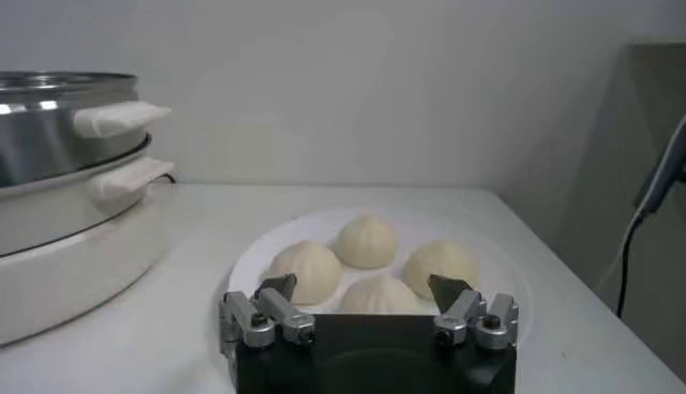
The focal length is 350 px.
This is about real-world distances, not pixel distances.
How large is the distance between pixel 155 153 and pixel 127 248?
1.139ft

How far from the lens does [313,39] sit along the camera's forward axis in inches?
23.04

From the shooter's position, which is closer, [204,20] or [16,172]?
[16,172]

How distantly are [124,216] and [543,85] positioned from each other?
0.667m

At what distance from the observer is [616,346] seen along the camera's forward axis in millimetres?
346

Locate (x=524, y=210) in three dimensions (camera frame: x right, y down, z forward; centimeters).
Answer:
(36.0, 2.4, 70.8)

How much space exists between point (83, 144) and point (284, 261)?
0.214 metres

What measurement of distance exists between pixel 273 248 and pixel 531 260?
35.2 cm

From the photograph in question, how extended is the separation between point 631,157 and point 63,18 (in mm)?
1041

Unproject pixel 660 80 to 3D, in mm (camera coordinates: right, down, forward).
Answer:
(538, -202, 598)

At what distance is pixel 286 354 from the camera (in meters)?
0.136

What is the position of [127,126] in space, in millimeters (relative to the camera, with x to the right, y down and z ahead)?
(-197, -64, 312)

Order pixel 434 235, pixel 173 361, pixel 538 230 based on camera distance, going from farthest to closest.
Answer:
pixel 538 230
pixel 434 235
pixel 173 361

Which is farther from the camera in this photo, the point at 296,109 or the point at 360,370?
the point at 296,109

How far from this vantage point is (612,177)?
673 millimetres

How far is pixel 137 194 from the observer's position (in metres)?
0.397

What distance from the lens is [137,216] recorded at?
1.288 feet

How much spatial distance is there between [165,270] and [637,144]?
814 millimetres

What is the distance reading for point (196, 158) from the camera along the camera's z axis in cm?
67.1

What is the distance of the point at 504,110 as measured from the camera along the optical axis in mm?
630

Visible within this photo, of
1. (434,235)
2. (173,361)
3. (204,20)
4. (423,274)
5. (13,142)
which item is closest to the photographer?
(13,142)

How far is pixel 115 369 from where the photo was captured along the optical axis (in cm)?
29.6

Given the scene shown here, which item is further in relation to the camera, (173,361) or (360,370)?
(173,361)
